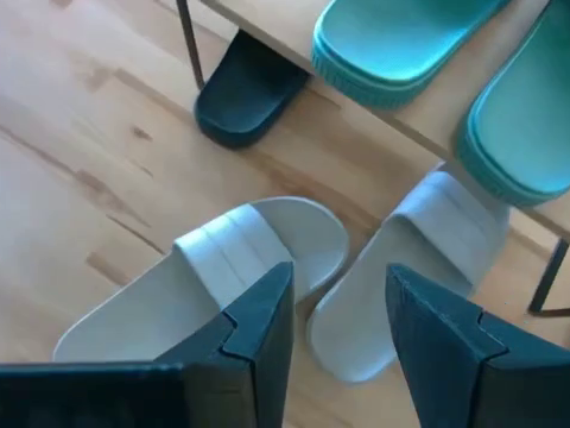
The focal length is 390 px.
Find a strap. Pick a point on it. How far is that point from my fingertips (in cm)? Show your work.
Where the fingertips would meet: pixel (350, 281), depth ≈ 10.9 cm
Strap: pixel (463, 227), depth ≈ 33.8 cm
Ahead = object depth - fingertip depth = 33.8 - 10.9 = 22.9 cm
Right of the fingertips ≈ 12.1 cm
Down from the fingertips ≈ -0.8 cm
Distance = √(ahead² + right² + down²) = √(22.9² + 12.1² + (-0.8)²) = 25.9 cm
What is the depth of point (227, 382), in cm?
4.8
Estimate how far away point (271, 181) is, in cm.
38.8
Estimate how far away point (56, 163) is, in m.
0.378
